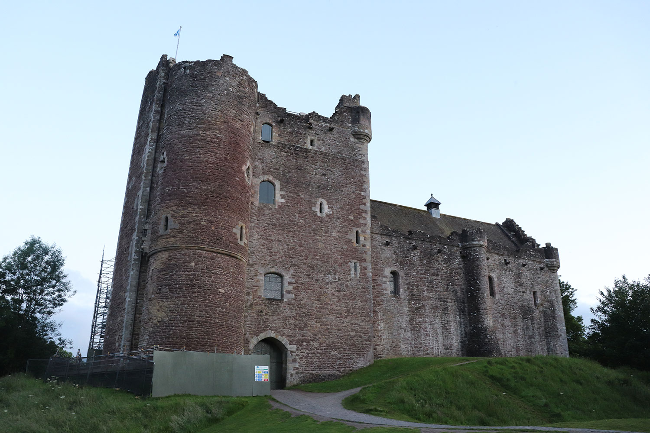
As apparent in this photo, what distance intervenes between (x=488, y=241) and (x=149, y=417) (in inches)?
1017

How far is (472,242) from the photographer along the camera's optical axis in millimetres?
34188

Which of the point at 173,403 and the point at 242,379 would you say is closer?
the point at 173,403

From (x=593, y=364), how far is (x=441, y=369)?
1079cm

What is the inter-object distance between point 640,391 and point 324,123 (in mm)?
20748

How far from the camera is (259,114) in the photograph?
95.3 feet

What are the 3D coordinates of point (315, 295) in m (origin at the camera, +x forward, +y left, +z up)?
(27.08, 0.46, -3.91)

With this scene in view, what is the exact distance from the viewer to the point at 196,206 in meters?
23.7

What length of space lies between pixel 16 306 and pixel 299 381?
812 inches

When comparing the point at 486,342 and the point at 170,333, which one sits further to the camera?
the point at 486,342

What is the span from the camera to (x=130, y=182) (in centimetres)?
2938

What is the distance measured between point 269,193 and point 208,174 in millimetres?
4308

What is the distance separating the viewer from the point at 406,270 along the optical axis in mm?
31891

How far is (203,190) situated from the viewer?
948 inches

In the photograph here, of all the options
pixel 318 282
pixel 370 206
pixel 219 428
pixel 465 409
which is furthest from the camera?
pixel 370 206

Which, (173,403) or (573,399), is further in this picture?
(573,399)

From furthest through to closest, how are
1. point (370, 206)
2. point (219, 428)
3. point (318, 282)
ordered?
1. point (370, 206)
2. point (318, 282)
3. point (219, 428)

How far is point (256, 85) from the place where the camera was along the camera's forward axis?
2880 centimetres

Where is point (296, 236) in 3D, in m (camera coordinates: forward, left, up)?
(27.72, 1.47, -1.03)

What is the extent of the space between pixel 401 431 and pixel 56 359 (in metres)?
17.2

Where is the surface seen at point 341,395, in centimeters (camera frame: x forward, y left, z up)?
(2127, -65, -702)

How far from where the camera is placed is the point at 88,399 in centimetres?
1847

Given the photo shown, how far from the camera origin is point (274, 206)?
27703 millimetres
